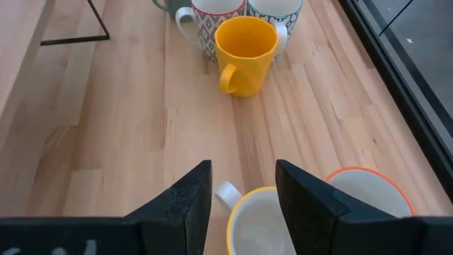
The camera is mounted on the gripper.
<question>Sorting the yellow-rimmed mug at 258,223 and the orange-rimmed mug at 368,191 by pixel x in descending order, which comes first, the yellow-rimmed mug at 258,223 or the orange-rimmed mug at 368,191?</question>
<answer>the orange-rimmed mug</answer>
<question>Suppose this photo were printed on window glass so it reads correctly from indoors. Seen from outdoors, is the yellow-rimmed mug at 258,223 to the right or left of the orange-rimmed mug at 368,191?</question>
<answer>right</answer>
